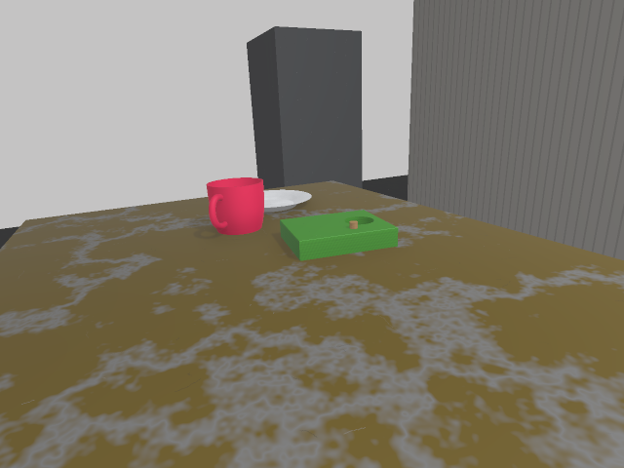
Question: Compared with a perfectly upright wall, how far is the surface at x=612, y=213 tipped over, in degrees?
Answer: 0

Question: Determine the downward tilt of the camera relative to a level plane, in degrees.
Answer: 17

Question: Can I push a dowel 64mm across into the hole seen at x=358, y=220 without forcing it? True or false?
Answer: false

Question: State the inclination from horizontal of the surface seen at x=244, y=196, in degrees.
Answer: 89

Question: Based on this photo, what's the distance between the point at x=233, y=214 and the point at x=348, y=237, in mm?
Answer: 194

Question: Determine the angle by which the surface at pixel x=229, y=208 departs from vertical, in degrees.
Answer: 4

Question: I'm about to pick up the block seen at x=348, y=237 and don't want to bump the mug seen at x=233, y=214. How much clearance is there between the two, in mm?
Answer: 48

